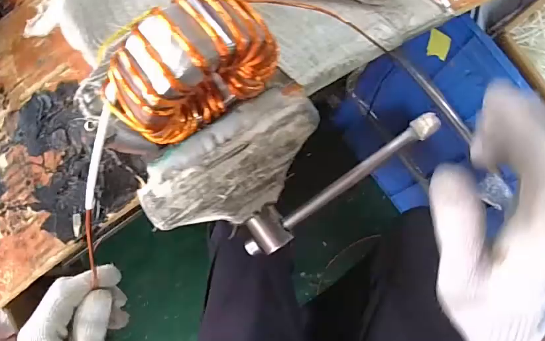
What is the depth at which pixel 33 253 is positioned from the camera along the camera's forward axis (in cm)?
30.3

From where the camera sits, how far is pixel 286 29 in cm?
37.8

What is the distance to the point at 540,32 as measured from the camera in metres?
0.599

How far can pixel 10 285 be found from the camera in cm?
29.5

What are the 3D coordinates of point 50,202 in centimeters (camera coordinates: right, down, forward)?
(-18.9, 2.1, 31.4)

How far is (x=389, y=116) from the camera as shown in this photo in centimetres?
89.2

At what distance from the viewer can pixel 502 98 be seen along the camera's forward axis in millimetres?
176

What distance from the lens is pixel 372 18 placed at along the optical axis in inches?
15.44

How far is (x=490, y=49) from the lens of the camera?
0.517m

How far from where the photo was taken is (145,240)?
1.178 metres

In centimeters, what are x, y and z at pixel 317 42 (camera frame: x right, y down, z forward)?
(4.3, -12.2, 37.6)
